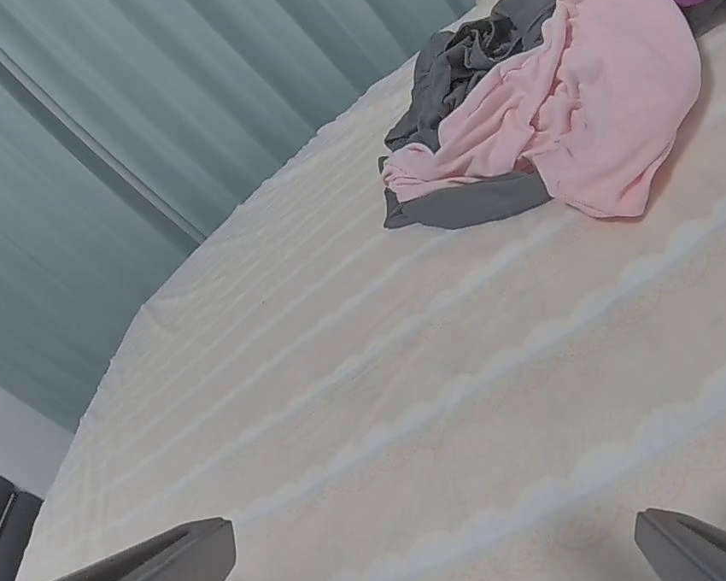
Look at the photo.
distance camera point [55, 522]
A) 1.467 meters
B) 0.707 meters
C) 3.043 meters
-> B
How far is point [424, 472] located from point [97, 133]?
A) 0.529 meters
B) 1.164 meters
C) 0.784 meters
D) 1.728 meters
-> D
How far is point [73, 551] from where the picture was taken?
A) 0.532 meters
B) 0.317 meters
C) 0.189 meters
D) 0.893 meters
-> A
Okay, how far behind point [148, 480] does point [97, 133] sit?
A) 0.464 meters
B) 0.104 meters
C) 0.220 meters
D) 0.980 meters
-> D
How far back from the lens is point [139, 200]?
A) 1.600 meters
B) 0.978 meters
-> A
